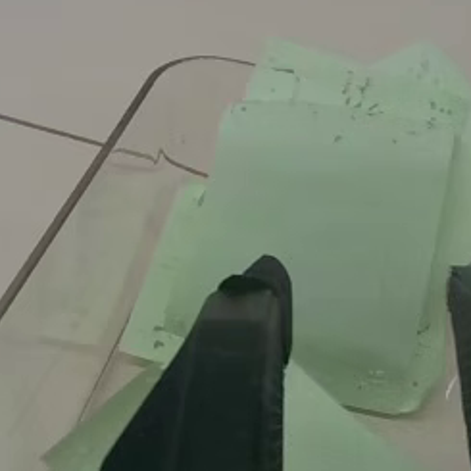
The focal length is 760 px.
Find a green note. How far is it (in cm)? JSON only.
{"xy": [331, 191], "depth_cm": 17.8}
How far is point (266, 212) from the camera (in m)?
0.179
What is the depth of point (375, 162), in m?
0.180
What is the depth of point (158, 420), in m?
0.066
